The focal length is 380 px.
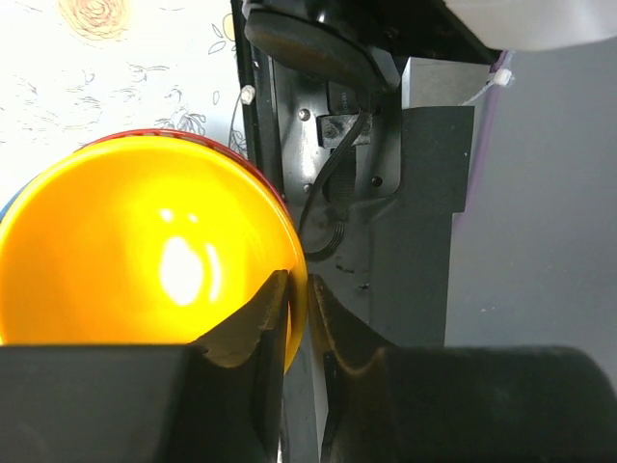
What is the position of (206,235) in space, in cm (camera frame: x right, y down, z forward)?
(-4.4, 0.0, 17.6)

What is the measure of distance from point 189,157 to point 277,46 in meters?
0.063

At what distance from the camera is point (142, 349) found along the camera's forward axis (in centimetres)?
3.4

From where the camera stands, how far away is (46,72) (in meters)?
0.182

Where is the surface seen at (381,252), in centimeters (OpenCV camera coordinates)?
(5.1, 1.1, 24.0)

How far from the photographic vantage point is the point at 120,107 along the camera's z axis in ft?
0.629

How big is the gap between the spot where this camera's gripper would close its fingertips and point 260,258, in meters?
0.026

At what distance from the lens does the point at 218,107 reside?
0.199m

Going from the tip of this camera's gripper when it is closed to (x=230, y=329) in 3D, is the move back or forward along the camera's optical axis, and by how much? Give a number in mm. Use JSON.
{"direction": "back", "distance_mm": 61}

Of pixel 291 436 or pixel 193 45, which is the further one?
pixel 291 436

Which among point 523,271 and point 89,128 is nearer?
point 89,128

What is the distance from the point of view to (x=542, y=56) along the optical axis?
21.9 centimetres

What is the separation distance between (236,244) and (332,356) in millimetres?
112

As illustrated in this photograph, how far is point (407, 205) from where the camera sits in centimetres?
23.3

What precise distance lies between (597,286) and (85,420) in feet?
1.118

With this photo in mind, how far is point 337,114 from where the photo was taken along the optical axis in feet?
0.676

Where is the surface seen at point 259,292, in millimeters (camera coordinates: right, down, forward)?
(-13, 18, 118)

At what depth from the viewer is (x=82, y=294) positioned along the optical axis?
16.3cm

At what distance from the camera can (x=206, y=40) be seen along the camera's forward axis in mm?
189

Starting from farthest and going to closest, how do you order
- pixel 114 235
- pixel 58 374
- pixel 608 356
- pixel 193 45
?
pixel 608 356 > pixel 193 45 > pixel 114 235 > pixel 58 374

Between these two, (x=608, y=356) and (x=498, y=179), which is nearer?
(x=498, y=179)

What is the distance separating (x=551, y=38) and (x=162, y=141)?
0.394 ft

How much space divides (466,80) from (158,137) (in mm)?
173

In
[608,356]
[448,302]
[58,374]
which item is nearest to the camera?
[58,374]

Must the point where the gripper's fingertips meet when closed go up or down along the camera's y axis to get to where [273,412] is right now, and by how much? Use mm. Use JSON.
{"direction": "down", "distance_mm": 26}

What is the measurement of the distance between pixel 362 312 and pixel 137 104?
18.2 centimetres

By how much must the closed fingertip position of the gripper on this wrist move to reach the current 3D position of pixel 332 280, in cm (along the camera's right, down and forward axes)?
(2.1, 1.1, 9.2)
